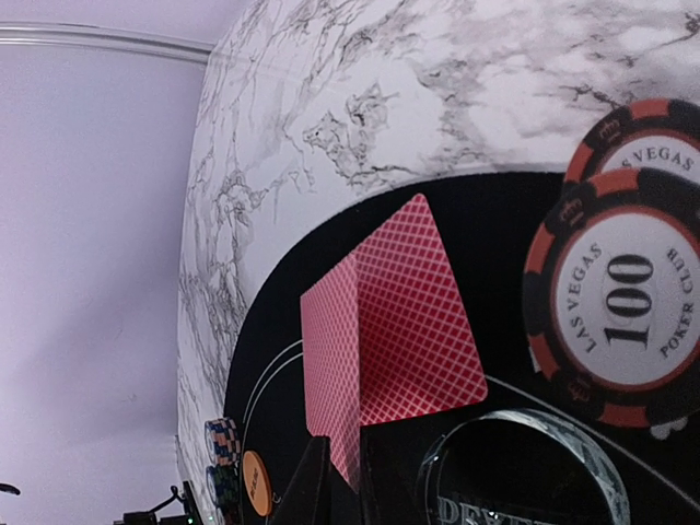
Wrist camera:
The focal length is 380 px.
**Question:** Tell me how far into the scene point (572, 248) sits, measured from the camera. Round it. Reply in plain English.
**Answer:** In this image, the depth of point (572, 248) is roughly 0.05 m.

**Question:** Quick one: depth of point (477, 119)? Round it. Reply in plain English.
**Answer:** Point (477, 119) is at a depth of 0.10 m.

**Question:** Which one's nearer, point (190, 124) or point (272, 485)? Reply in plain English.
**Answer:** For point (190, 124) versus point (272, 485), closer to the camera is point (272, 485).

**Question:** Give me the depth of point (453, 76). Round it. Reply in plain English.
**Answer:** The z-distance from the camera to point (453, 76) is 0.10 m.

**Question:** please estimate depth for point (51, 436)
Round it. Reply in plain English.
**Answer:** Point (51, 436) is at a depth of 0.52 m.

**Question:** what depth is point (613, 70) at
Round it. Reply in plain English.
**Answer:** The image puts point (613, 70) at a depth of 0.06 m.

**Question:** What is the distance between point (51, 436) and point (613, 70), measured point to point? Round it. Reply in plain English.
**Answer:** From point (51, 436) to point (613, 70) it is 0.87 m.

